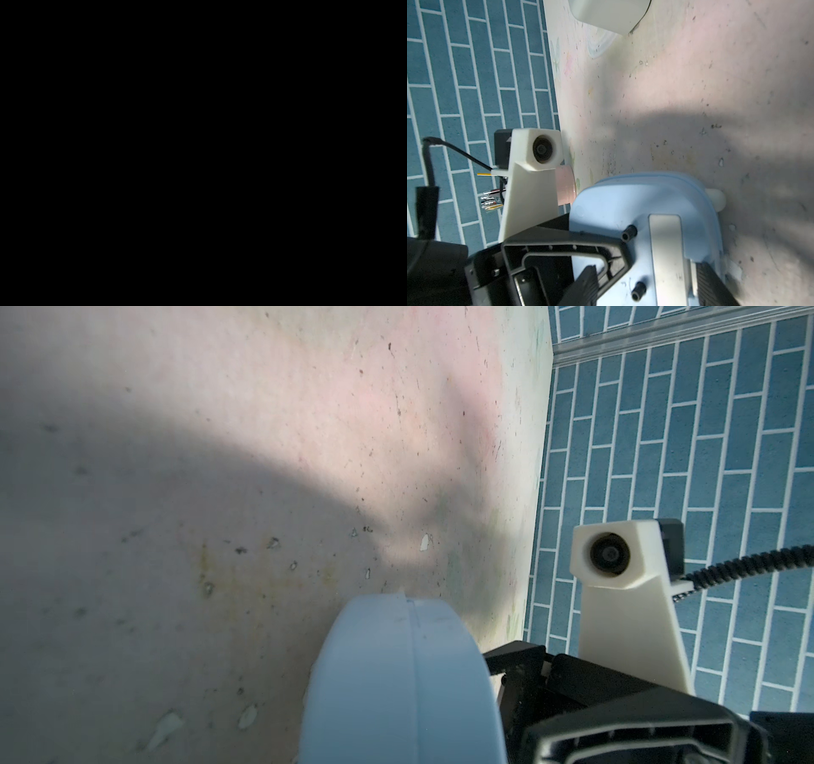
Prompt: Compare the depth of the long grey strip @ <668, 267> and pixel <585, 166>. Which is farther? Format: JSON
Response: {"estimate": "pixel <585, 166>"}

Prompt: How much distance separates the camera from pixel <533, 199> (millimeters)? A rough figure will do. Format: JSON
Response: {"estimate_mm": 176}

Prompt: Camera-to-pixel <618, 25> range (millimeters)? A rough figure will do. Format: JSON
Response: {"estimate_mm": 171}

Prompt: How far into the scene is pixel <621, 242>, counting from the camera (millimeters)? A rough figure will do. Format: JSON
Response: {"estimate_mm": 103}

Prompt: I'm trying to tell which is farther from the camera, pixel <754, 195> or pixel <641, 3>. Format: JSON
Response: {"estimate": "pixel <641, 3>"}

